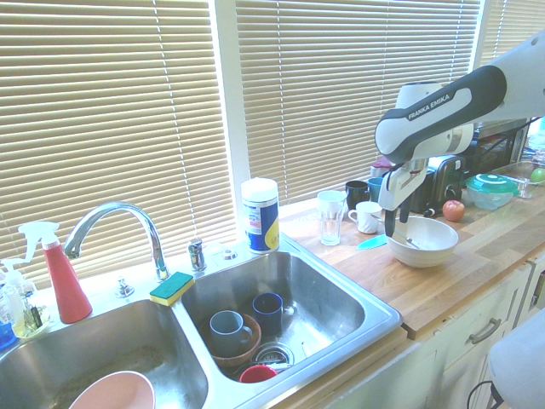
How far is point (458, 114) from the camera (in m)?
0.47
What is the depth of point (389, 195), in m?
0.71
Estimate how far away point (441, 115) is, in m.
0.50
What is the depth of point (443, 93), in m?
0.49
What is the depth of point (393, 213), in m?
0.76
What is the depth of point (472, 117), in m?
0.47
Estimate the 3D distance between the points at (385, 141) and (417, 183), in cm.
26.1
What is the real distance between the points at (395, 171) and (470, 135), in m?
0.15
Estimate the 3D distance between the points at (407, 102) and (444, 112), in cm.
19.1
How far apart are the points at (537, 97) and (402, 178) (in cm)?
31.7
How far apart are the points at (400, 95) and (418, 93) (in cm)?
3.8
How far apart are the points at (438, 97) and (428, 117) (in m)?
0.03
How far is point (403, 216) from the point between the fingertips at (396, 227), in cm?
4.1
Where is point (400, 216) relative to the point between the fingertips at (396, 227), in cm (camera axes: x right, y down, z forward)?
2.0, -2.5, 2.6
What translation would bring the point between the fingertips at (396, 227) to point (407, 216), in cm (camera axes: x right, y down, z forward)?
3.3, -2.7, 1.2
